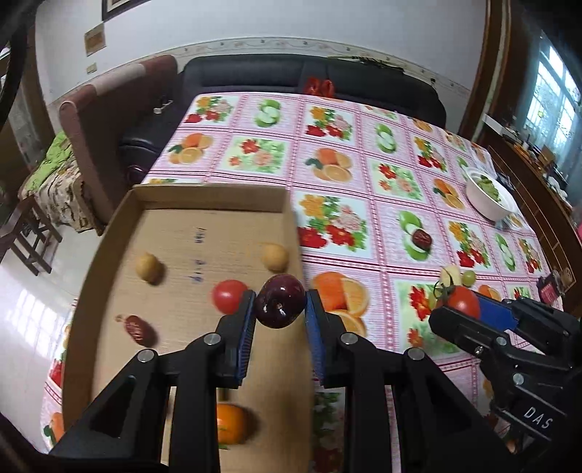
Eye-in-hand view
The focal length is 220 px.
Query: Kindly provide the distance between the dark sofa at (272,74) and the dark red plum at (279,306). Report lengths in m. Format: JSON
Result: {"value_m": 1.446}
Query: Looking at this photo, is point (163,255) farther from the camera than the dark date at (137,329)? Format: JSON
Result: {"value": true}
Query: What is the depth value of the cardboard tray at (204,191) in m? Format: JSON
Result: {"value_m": 0.253}
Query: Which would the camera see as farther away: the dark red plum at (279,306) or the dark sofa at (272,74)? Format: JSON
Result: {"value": "dark sofa"}
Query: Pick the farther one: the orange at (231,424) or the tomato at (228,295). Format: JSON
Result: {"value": "tomato"}
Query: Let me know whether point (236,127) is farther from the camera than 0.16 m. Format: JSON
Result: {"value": true}
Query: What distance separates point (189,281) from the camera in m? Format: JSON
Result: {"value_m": 0.209}
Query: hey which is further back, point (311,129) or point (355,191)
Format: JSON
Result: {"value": "point (311,129)"}
